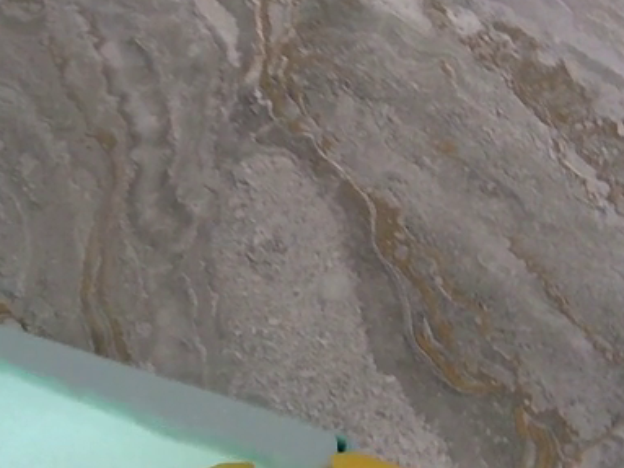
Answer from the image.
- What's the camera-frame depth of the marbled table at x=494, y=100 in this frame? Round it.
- ~27 centimetres
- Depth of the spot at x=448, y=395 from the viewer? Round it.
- ~23 centimetres
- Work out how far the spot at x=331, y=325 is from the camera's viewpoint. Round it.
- ~24 centimetres
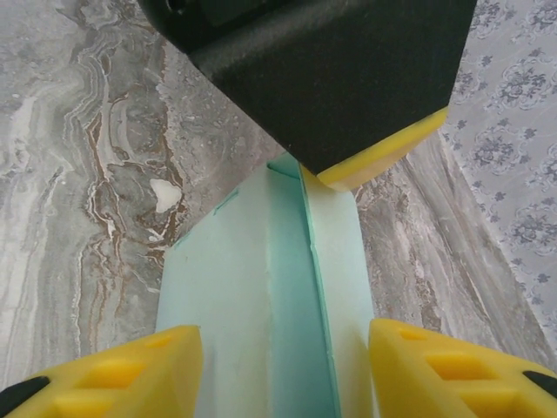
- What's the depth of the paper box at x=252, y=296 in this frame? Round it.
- ~10 centimetres
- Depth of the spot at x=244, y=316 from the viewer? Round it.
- ~10 centimetres
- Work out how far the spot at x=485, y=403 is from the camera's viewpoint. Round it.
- ~6 centimetres
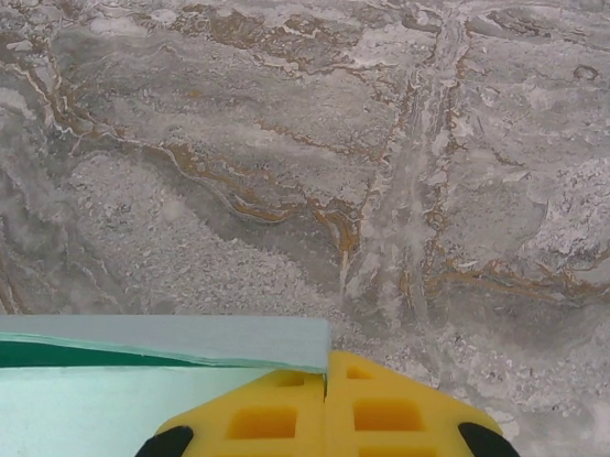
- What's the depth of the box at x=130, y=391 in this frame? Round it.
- ~10 centimetres
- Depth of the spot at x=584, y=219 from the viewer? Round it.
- ~22 centimetres
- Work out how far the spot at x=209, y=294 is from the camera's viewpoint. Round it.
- ~22 centimetres
